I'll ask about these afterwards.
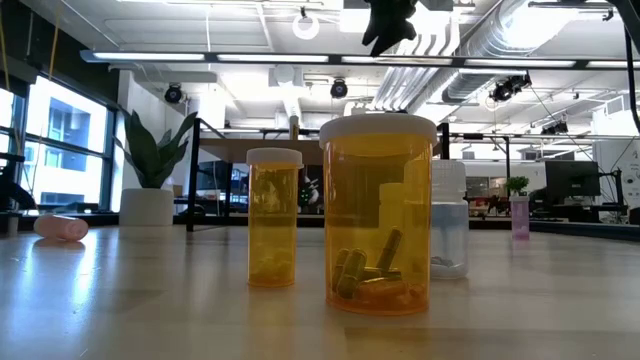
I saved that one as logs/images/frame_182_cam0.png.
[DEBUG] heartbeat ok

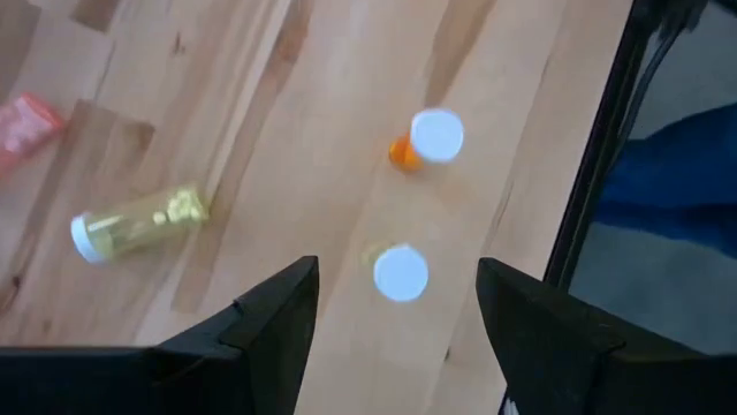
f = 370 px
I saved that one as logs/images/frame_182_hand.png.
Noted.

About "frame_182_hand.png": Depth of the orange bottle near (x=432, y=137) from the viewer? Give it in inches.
approx. 7.4 in

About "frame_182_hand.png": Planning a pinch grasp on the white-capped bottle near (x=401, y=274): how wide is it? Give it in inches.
approx. 1.1 in

